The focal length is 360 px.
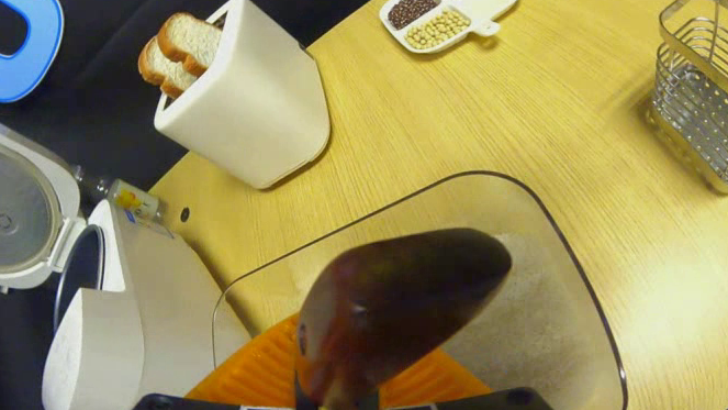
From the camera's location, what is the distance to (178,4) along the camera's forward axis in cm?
42.8

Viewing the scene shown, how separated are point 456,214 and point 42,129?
0.745 metres

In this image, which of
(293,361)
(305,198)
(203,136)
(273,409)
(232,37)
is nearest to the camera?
(273,409)

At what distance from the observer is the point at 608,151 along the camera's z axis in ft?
0.674

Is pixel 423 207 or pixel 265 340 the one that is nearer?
pixel 265 340

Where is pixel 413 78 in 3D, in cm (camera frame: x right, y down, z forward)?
(5.4, -14.7, 34.3)

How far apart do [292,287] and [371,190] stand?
12.5 centimetres

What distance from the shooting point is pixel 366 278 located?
0.230 ft

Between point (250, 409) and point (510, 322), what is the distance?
0.182 metres

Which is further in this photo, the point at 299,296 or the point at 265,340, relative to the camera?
the point at 299,296

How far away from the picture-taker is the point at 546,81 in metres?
0.254

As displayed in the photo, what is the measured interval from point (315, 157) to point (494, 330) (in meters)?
0.259

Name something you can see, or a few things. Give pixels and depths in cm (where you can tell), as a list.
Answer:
- round wooden table (572, 84): 23.9 cm
- white toaster (244, 95): 27.7 cm
- cooker (123, 325): 16.4 cm
- dark wooden spoon (399, 300): 6.6 cm
- clear glass bowl (540, 305)
- wire chopstick holder (727, 84)

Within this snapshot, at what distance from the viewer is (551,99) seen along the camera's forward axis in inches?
9.70

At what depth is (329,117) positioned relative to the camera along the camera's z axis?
1.290 feet

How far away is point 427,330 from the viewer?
7.0 centimetres

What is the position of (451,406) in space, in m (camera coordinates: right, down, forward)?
(0.024, 0.060, 0.075)

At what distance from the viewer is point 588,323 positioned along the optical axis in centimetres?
17.7
